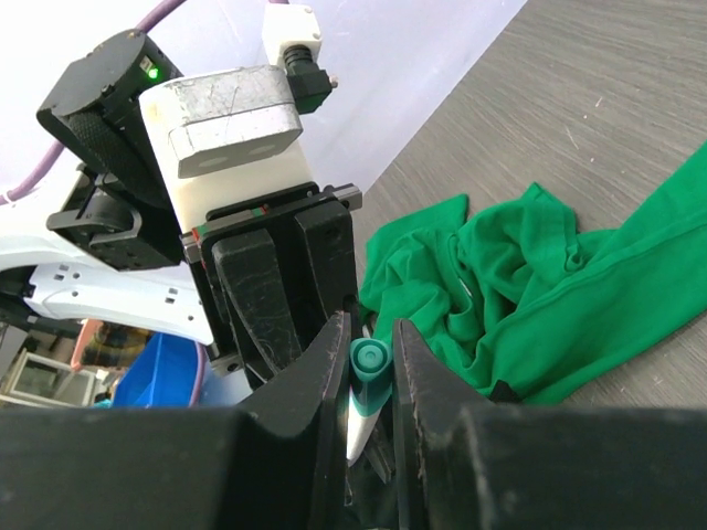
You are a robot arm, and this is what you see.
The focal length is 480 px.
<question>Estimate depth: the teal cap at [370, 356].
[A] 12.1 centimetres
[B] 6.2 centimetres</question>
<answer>A</answer>
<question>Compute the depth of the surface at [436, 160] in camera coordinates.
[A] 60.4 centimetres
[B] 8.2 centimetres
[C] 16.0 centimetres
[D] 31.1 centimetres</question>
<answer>A</answer>
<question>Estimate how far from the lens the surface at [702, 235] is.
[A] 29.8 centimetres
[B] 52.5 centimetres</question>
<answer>A</answer>
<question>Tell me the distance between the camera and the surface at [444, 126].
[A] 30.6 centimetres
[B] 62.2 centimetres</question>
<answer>B</answer>
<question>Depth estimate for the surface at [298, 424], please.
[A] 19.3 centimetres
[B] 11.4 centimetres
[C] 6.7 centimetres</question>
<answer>C</answer>
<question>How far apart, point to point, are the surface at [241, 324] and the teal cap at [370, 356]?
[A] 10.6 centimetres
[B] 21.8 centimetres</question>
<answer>A</answer>
